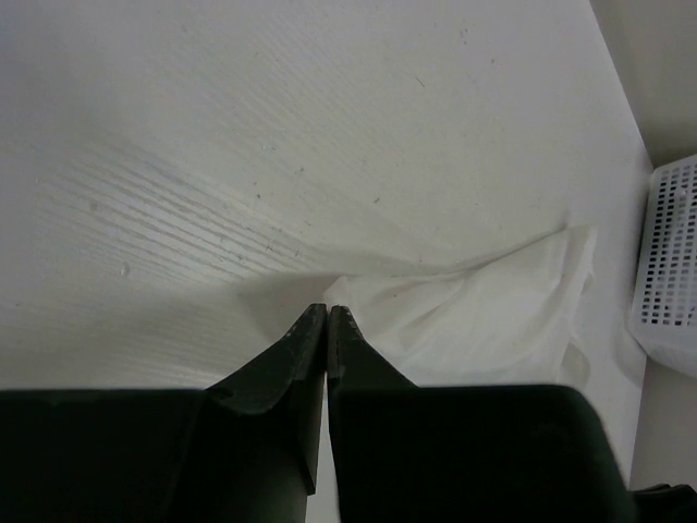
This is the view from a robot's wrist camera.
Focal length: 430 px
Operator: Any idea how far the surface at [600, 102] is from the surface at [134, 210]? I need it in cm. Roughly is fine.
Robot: 54 cm
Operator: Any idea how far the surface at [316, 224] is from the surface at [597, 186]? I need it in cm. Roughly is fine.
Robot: 43 cm
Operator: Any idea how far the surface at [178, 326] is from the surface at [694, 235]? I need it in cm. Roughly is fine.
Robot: 69 cm
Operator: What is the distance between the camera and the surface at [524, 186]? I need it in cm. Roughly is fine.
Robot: 37 cm
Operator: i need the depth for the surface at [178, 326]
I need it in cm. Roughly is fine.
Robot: 17 cm
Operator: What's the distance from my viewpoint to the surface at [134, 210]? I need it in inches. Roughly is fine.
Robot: 6 in
